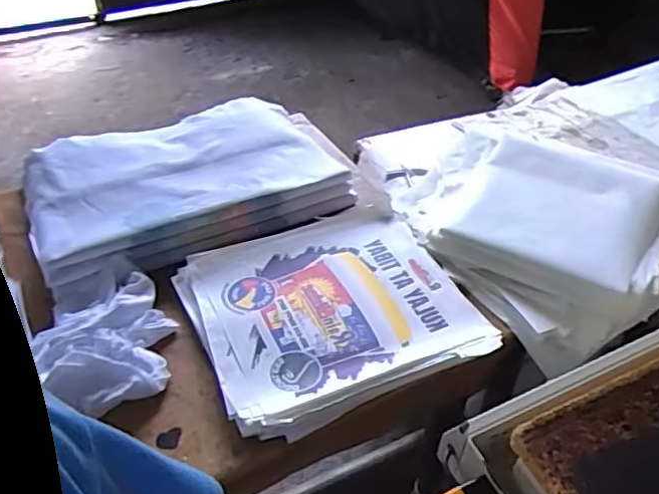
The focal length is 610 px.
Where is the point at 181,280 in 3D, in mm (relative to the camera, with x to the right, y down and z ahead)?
(-242, 55, 1009)

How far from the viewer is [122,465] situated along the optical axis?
0.990 ft

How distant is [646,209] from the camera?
1097mm

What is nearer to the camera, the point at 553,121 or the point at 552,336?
the point at 552,336

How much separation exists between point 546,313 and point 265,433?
48.3 centimetres

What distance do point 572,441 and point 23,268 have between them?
89.7cm

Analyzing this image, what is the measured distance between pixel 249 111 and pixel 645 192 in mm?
801

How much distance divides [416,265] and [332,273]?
145mm

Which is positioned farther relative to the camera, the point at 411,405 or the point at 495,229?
the point at 495,229

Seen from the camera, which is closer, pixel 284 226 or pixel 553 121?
pixel 284 226

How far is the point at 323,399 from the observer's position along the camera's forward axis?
819 mm

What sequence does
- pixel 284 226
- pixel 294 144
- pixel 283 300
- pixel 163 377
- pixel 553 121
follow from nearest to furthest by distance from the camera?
pixel 163 377 < pixel 283 300 < pixel 284 226 < pixel 294 144 < pixel 553 121

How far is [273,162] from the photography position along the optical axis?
3.875 feet

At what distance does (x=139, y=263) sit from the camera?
103.0 cm

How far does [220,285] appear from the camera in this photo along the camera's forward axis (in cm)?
99.1

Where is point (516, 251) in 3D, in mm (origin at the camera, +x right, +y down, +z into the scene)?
(318, 8, 1033)

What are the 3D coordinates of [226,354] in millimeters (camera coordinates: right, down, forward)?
(-148, 155, 883)

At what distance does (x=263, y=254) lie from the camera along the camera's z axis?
103.6 cm

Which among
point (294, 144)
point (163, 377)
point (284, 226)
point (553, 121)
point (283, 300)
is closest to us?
point (163, 377)

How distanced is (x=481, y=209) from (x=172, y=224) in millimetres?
544

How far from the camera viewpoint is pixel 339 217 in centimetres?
113.1

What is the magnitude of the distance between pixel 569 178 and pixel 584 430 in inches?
26.32

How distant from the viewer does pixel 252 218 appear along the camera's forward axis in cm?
110.2
